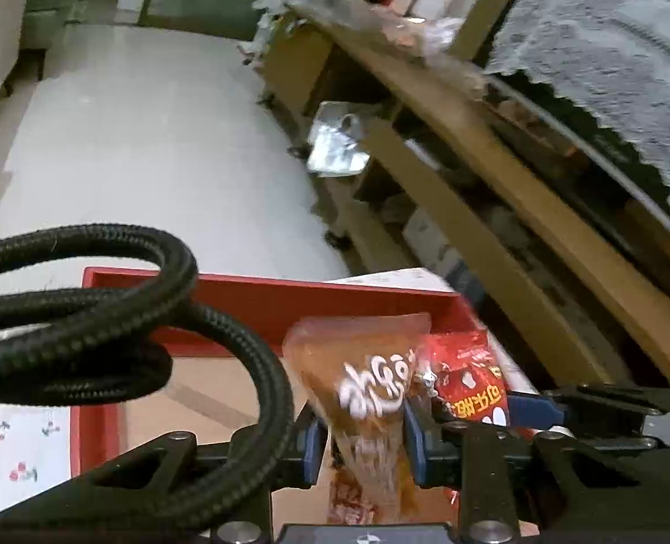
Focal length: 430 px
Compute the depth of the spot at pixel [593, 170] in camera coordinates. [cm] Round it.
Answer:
68
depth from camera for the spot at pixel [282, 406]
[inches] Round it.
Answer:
3
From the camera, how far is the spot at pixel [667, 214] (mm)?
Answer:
514
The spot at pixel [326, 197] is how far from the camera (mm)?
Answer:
1099
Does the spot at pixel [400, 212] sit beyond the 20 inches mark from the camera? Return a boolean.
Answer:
true
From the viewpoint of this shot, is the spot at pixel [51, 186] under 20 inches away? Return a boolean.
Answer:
false
